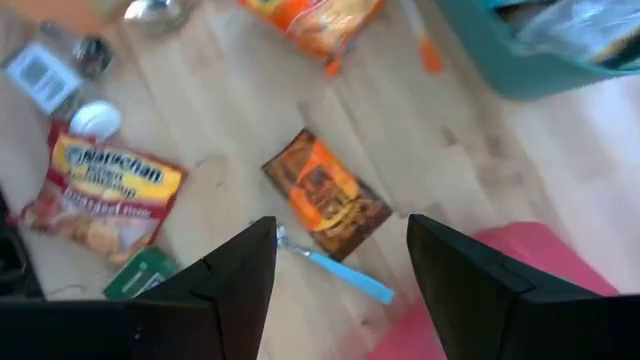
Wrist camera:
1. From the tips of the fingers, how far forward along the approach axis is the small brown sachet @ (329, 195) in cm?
The small brown sachet @ (329, 195) is 19.8 cm ahead.
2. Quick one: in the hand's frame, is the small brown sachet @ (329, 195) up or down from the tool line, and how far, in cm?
The TCP, moving up or down in gripper coordinates to center on the small brown sachet @ (329, 195), needs to go 7.4 cm down.
